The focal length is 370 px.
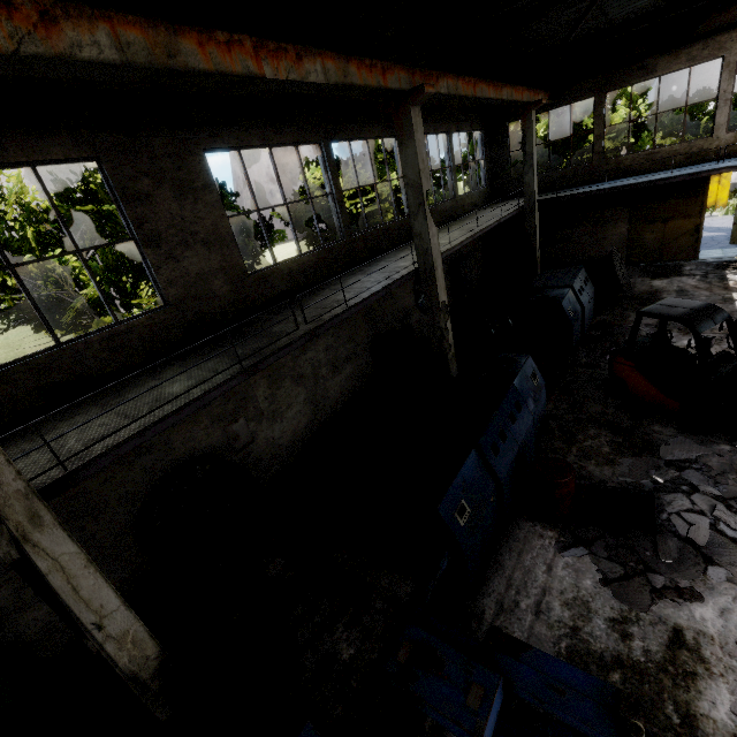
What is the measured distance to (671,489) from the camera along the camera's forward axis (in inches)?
257

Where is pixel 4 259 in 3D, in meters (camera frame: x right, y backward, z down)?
(-5.35, -5.41, -1.60)

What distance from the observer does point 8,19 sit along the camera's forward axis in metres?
3.14

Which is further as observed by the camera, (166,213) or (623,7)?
(623,7)

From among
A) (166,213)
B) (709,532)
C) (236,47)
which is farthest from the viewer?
(166,213)

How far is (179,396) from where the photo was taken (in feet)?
16.6

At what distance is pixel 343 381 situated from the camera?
11594 millimetres

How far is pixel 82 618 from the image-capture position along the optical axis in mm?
3939

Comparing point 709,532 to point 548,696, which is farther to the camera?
point 709,532

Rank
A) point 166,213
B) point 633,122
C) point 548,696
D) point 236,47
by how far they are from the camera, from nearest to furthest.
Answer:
point 548,696
point 236,47
point 166,213
point 633,122

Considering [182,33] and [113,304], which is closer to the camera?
[182,33]

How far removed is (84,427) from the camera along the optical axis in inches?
203

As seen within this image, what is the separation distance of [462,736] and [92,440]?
5207mm

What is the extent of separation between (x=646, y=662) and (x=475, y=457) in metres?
3.25

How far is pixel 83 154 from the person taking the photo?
599cm

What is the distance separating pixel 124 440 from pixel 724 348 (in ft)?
46.9

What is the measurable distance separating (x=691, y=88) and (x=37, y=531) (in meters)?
73.7

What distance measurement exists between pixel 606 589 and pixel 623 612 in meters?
0.35

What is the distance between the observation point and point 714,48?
44.7 ft

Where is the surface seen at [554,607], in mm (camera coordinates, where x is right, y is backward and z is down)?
(2776, -5500, 3566)

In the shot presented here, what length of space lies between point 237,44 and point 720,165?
17499 mm

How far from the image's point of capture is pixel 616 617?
17.1 feet

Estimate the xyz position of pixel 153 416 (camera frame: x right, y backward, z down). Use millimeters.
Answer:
(-2900, -4977, 645)
